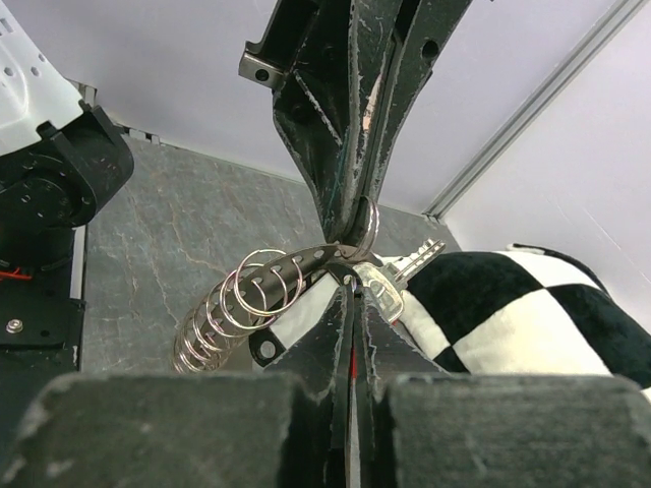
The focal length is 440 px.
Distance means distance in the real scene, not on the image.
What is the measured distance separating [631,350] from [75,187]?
604 millimetres

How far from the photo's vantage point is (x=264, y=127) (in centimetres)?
75.1

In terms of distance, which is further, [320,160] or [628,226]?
[628,226]

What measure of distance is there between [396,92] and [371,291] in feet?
0.24

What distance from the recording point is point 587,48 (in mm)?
782

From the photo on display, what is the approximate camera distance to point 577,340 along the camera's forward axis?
503mm

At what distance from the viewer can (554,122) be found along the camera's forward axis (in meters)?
0.83

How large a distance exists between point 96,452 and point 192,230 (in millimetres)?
537

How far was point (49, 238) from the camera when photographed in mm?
375

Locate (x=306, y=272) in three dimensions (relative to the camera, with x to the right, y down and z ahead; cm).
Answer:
(-0.6, 1.0, 15.4)

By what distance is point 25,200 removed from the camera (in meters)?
0.33

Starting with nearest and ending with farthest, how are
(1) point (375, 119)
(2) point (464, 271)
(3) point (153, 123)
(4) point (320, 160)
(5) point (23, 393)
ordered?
(1) point (375, 119), (4) point (320, 160), (5) point (23, 393), (2) point (464, 271), (3) point (153, 123)

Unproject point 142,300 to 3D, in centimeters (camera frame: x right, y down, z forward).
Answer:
(-17.8, 5.6, 44.6)

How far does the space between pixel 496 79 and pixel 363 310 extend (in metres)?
0.82

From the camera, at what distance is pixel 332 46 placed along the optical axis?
179 millimetres

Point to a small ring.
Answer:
(365, 228)

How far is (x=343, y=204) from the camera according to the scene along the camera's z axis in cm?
15.6

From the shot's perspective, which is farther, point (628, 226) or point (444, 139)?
point (444, 139)
